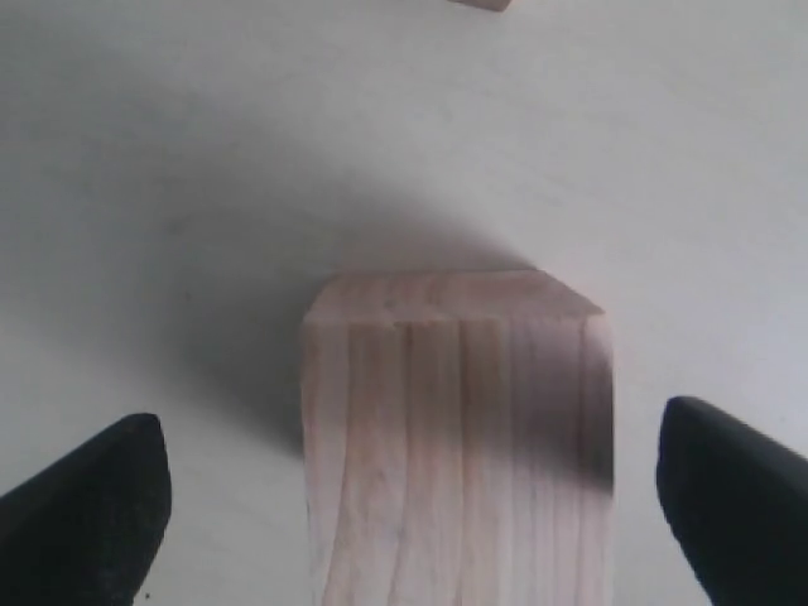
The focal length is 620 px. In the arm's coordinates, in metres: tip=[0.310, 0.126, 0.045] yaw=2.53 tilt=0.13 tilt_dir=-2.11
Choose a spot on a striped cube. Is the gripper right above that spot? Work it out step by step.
Striped cube: at (455, 417)
Spot straight below the gripper: (410, 446)
Gap right in the picture: about 0.009 m
Gap up in the picture: about 0.006 m
Picture right, in the arm's axes = (cos(yaw), sin(yaw)) = (cos(2.53), sin(2.53)) = (-0.819, 0.574)
Picture up, in the arm's axes = (-sin(yaw), cos(yaw)) = (-0.574, -0.819)
Move = gap right * picture right + gap up * picture up = 0.009 * (-0.819, 0.574) + 0.006 * (-0.574, -0.819) = (-0.011, 0.000) m
New position = tip + move = (0.310, 0.126) + (-0.011, 0.000) = (0.299, 0.126) m
Length of the move = sqrt((-0.011)^2 + 0.000^2) = 0.011 m
Lined up (within 0.02 m)? 0.011 < 0.02, so yes
